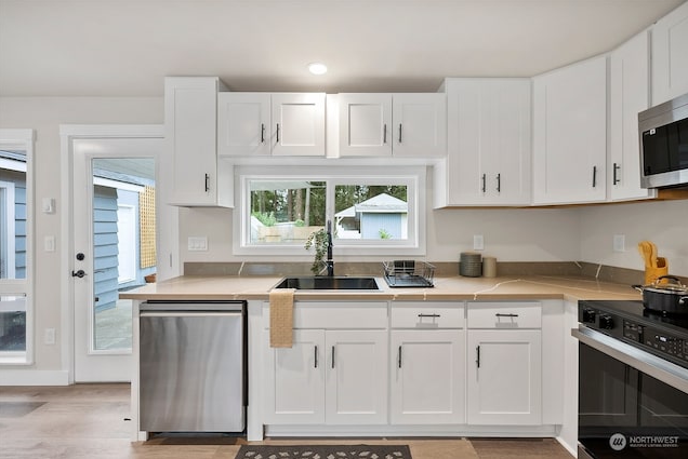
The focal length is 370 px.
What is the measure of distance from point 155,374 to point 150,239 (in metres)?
1.27

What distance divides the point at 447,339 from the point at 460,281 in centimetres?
55

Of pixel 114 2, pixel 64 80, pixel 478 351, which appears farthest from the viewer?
pixel 64 80

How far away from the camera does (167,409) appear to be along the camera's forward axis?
2.19 m

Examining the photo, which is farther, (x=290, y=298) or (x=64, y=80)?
(x=64, y=80)

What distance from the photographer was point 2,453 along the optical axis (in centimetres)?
214

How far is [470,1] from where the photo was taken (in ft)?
5.86

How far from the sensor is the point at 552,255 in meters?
2.93

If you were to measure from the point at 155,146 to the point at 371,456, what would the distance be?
9.07ft

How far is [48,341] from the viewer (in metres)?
3.04

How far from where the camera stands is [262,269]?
295 centimetres

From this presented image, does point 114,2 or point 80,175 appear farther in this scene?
point 80,175

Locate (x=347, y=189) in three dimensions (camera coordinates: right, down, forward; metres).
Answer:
(0.03, -0.33, 3.08)

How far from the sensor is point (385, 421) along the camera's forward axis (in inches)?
87.7

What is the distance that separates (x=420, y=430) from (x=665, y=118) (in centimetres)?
210

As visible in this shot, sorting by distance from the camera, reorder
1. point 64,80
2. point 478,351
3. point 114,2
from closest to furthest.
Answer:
1. point 114,2
2. point 478,351
3. point 64,80

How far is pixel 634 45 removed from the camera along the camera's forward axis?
2.01m

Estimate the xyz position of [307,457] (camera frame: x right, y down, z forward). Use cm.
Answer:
(-20, 128, 208)

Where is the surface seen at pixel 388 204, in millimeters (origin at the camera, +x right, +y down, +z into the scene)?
(373, -207, 3084)

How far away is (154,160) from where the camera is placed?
120 inches

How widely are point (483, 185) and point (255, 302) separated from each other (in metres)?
1.71

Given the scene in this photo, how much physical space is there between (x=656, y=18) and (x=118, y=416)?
3.99m

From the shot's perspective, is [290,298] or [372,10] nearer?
[372,10]
